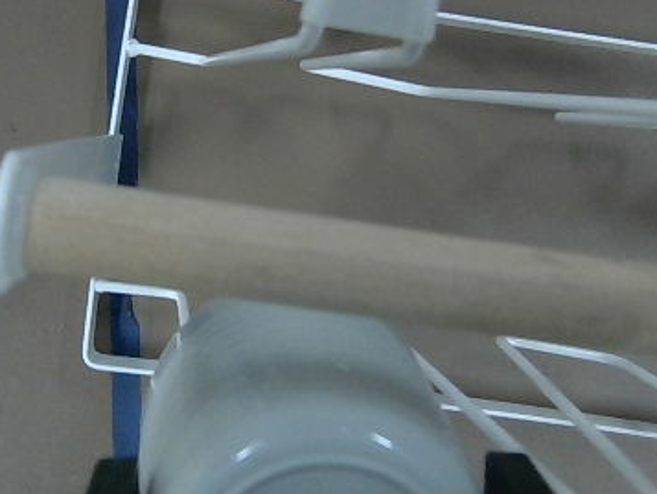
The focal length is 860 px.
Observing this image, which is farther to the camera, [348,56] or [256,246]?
[348,56]

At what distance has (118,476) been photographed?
0.474 feet

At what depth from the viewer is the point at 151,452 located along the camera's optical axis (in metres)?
0.150

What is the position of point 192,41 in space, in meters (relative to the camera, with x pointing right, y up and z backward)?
(-0.045, 0.068, -0.278)

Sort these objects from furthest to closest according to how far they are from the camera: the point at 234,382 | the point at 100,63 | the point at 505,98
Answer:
the point at 505,98 > the point at 100,63 > the point at 234,382

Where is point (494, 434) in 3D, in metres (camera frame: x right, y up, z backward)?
(0.057, -0.065, -0.310)

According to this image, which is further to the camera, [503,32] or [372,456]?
[503,32]

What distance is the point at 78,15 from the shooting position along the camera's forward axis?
0.272 m

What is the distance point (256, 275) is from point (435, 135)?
189 millimetres

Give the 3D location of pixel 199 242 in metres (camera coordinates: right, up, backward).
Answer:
(-0.017, 0.001, -0.114)

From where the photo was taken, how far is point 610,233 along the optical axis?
30.9 cm

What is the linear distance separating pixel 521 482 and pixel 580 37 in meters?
0.192

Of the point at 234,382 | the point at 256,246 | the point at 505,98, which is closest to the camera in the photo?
the point at 256,246

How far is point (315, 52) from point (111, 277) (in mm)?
185

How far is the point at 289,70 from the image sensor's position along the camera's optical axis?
0.932 ft

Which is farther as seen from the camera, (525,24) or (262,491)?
(525,24)

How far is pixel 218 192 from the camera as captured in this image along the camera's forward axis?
287mm

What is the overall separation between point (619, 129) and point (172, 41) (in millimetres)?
156

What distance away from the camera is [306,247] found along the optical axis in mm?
116

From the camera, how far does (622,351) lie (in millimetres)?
128

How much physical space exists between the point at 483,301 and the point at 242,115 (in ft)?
0.585

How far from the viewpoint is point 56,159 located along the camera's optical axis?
10.73 inches
